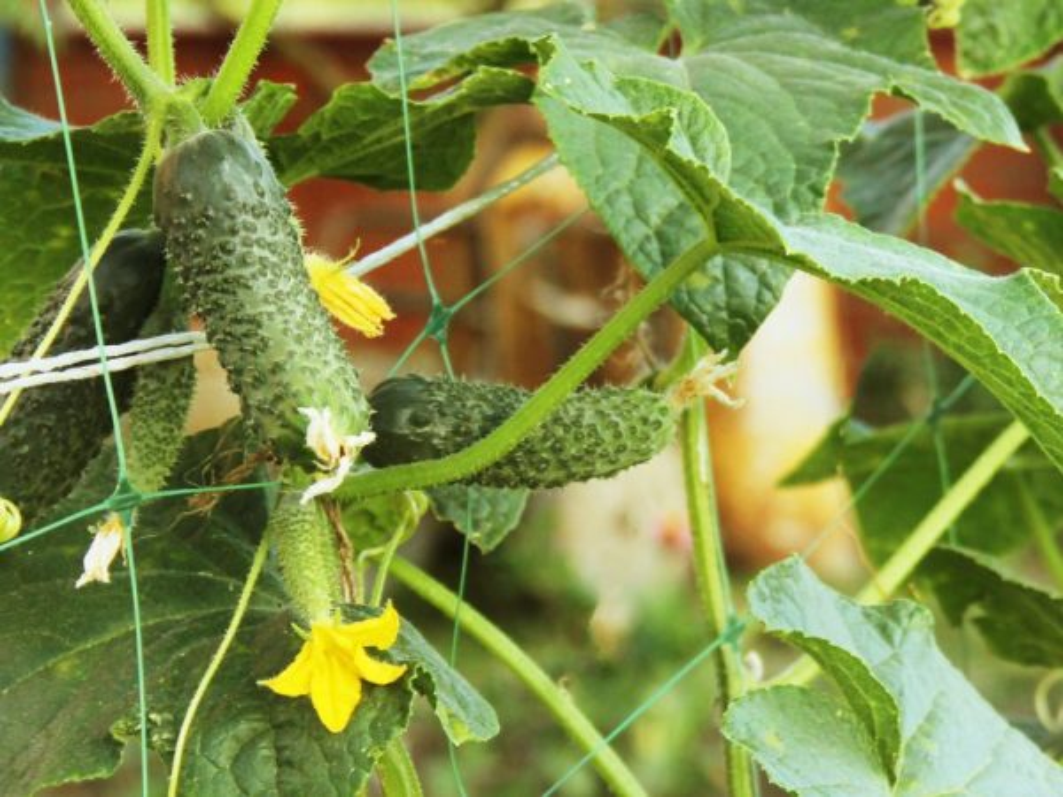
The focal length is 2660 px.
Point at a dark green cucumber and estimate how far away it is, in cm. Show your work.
Pixel: (254, 289)
Opposite edges: (193, 137), (310, 463)
Apparent size = sqrt((310 - 193)**2 + (463 - 137)**2) = 346 px
Physical size ~ 9.9 cm
Depth = focal length * physical size / apparent size = 2660 * 9.9 / 346 = 76.1 cm
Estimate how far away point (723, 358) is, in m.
0.867
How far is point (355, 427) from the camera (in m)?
0.760
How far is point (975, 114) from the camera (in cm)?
92.1
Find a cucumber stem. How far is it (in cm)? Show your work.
Pixel: (539, 397)
Opposite edges: (341, 500), (716, 248)
Apparent size = sqrt((716 - 341)**2 + (500 - 248)**2) = 452 px
Physical size ~ 13.7 cm
Depth = focal length * physical size / apparent size = 2660 * 13.7 / 452 = 80.6 cm
